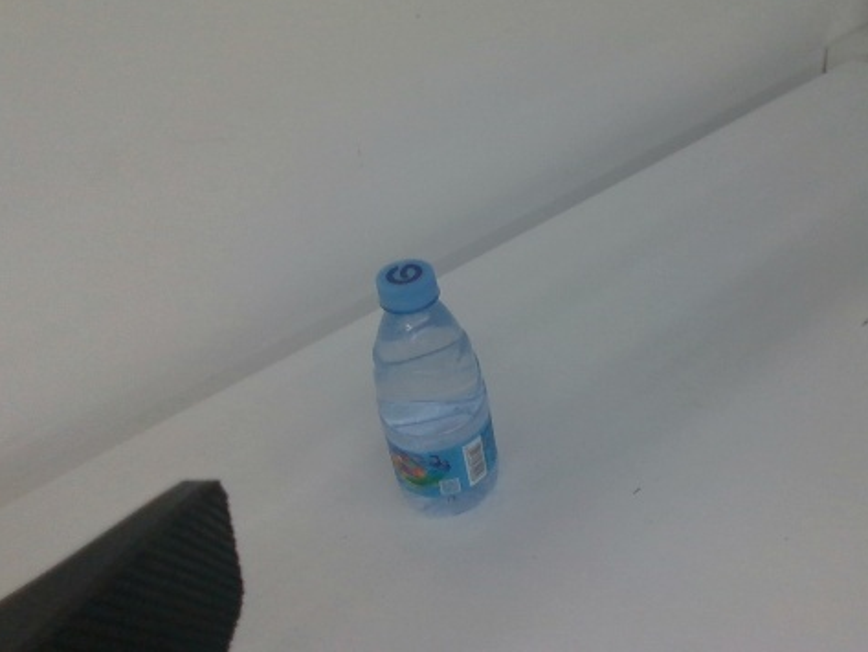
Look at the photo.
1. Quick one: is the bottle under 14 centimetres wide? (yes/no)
yes
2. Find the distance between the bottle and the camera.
45.9 centimetres
